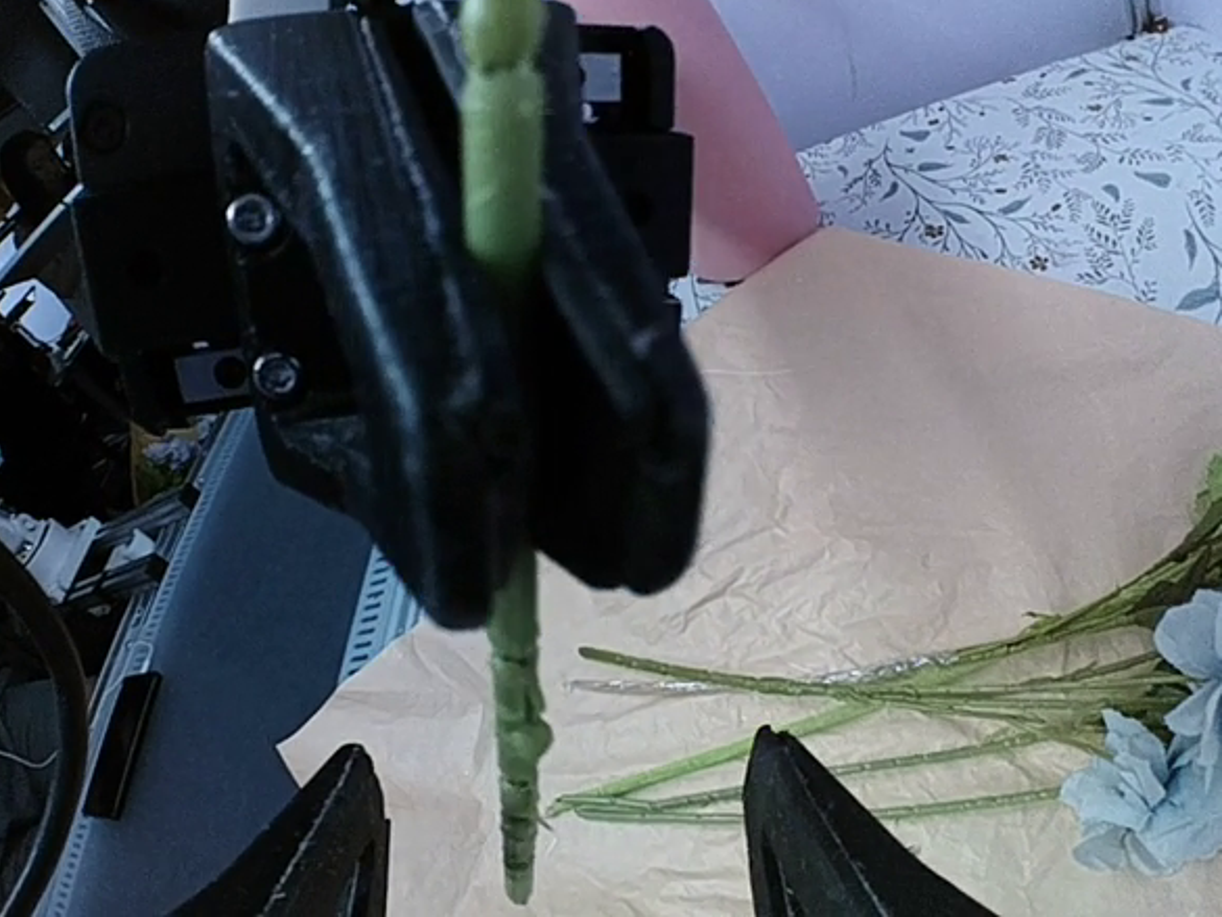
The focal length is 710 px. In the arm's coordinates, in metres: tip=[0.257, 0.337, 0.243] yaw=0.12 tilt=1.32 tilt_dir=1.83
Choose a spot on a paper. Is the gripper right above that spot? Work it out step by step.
Paper: pixel (959, 448)
Going straight down, the gripper lands at: (840, 907)
Offset right in the picture ≈ 0.119 m
Offset up in the picture ≈ 0.202 m
Picture right, in the arm's axes = (cos(yaw), sin(yaw)) = (cos(0.12), sin(0.12)) = (0.993, 0.120)
Picture up, in the arm's axes = (-sin(yaw), cos(yaw)) = (-0.120, 0.993)
Move = offset right × picture right + offset up × picture up = 0.119 × (0.993, 0.120) + 0.202 × (-0.120, 0.993) = (0.094, 0.215) m
Target = tip + move = (0.257, 0.337) + (0.094, 0.215) = (0.351, 0.552) m
Distance to move = √(0.094² + 0.215²) = 0.235 m
Lined up (within 0.02 m)? 0.235 ≥ 0.02, so no
